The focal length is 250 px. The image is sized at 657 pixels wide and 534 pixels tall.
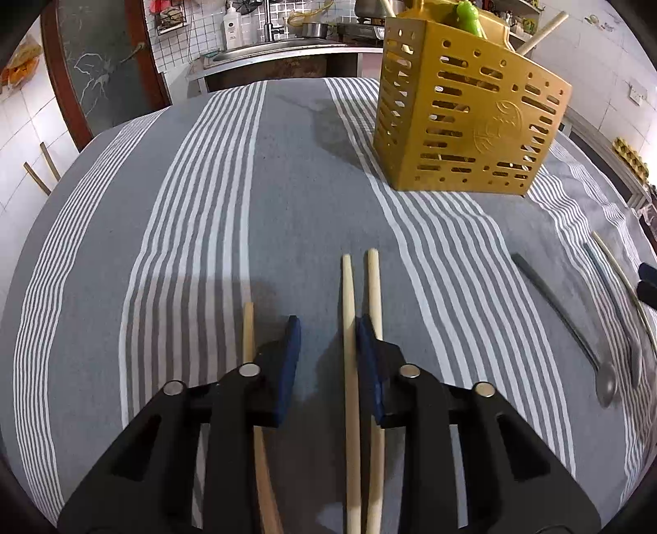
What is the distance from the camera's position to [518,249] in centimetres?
15.2

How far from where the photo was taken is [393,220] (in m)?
0.164

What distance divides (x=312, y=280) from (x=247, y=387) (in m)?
0.076

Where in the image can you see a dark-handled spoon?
[563,321]

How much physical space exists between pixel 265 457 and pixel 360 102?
35.8 cm

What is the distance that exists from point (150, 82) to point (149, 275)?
1396 mm

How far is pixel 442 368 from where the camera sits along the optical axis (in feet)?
0.362

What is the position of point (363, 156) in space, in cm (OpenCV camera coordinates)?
(3.1, -9.2, 20.8)

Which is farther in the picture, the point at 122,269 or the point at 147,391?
the point at 122,269

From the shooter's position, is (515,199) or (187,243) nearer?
(187,243)

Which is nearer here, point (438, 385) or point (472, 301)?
point (438, 385)

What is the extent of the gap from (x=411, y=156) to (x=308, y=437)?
0.179 m

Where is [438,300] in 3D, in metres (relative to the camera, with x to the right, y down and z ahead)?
(0.062, 0.022, 0.132)

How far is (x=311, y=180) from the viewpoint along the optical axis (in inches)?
7.27

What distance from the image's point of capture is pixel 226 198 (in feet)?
0.569

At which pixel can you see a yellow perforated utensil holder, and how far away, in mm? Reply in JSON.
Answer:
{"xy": [468, 119], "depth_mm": 134}

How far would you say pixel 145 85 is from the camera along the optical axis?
80.4 centimetres

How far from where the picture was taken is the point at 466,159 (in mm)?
162

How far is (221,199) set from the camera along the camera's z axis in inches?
6.80
